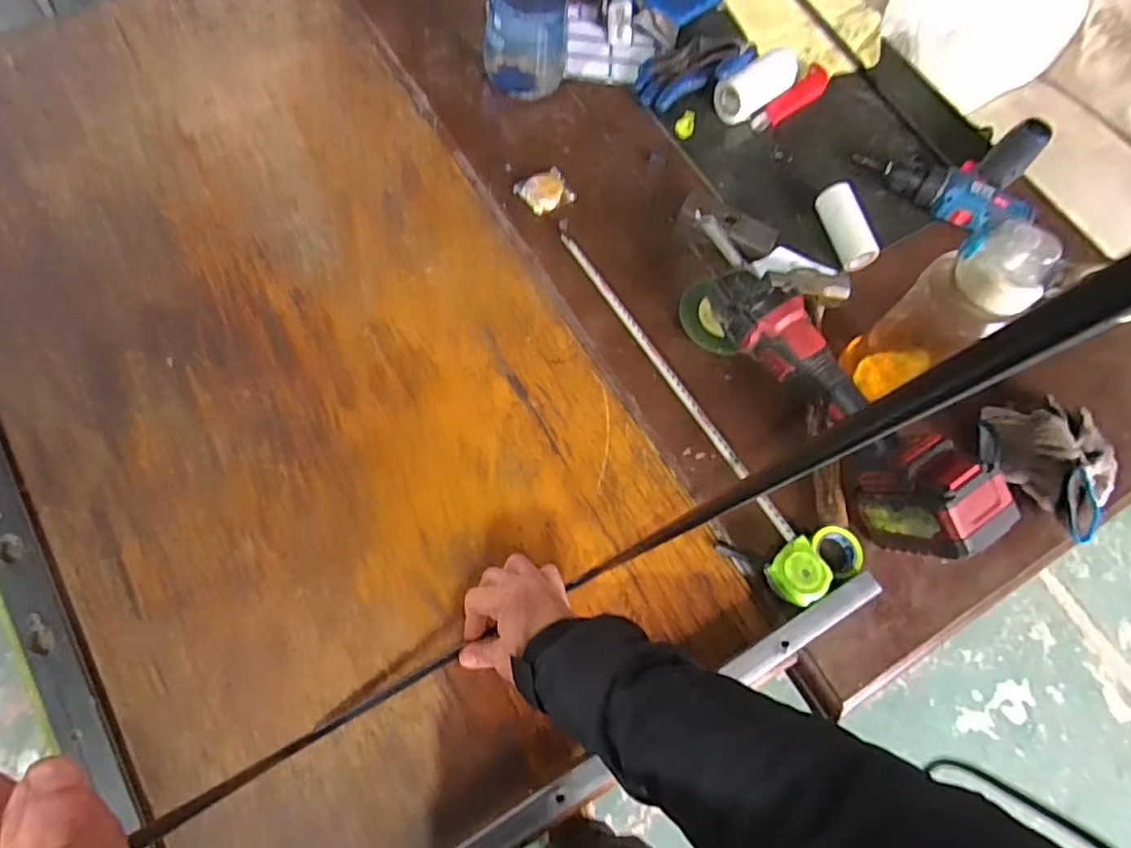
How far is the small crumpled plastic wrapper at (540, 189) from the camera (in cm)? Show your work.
Opposite edges: (521, 201), (565, 179)
True span ≈ 6.2 cm
Apparent span = √((565 − 521)² + (201 − 179)²) = 49 px
Focal length ≈ 620 px
Depth = focal length × true span ÷ apparent span = 620 × 6.2 ÷ 49 = 78.4 cm
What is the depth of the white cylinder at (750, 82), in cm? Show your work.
Opposite edges: (715, 112), (797, 60)
True span ≈ 13.5 cm
Apparent span = √((797 − 715)² + (112 − 60)²) = 97 px
Depth = focal length × true span ÷ apparent span = 620 × 13.5 ÷ 97 = 86.3 cm
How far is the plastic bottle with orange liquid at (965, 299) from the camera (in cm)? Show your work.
Opposite edges: (843, 366), (1059, 239)
True span ≈ 25.0 cm
Apparent span = √((1059 − 843)² + (366 − 239)²) = 251 px
Depth = focal length × true span ÷ apparent span = 620 × 25.0 ÷ 251 = 61.8 cm
